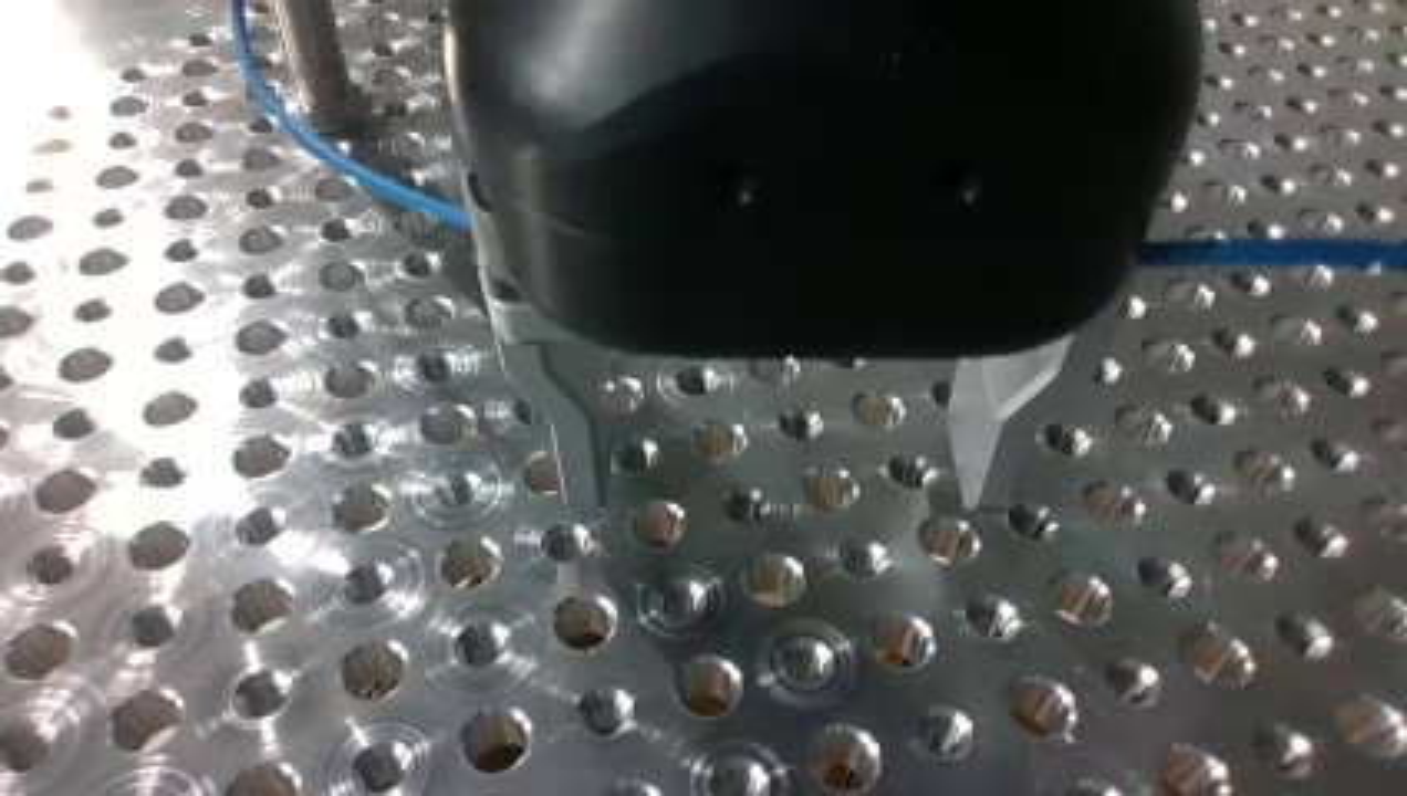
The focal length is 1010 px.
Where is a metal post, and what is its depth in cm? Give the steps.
Location: (333, 101)
Edges: (289, 70), (339, 53)
Size in pixels = √((339 - 289)² + (70 - 53)²) = 53 px
Real size ≈ 1.1 cm
Depth = focal length × real size / size in pixels = 1010 × 1.1 / 53 = 21.0 cm
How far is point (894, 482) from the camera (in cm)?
16.3
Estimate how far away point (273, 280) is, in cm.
19.0
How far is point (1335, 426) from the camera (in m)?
0.175
